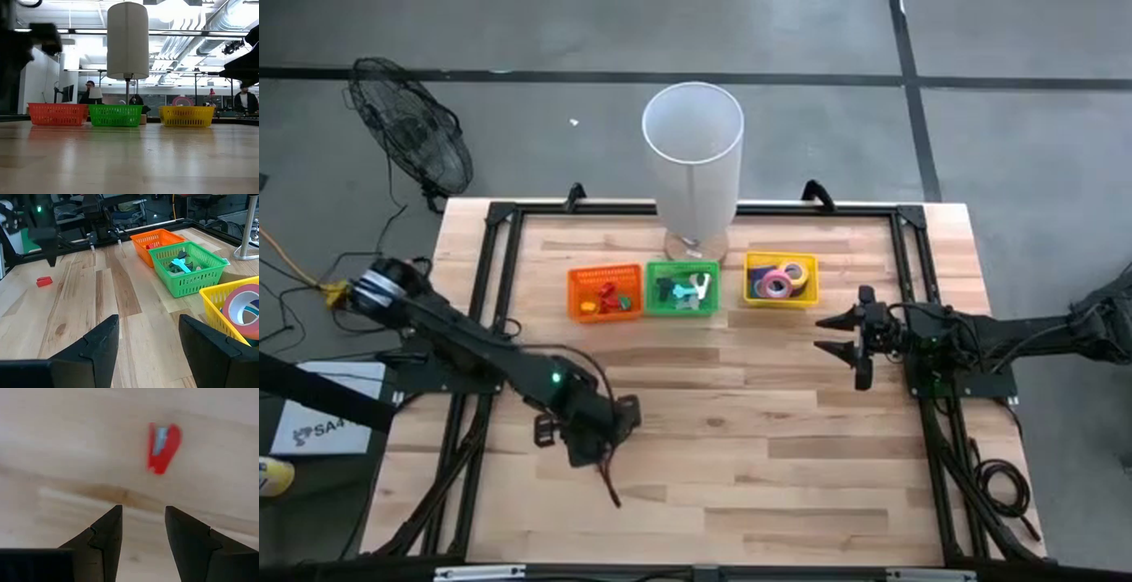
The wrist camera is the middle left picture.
### Along the approach axis only, how far from the fingertips to the yellow basket at 218,302?
15.0 cm

### Looking at the image, is the yellow basket at 218,302 situated on the gripper's left or right?
Right

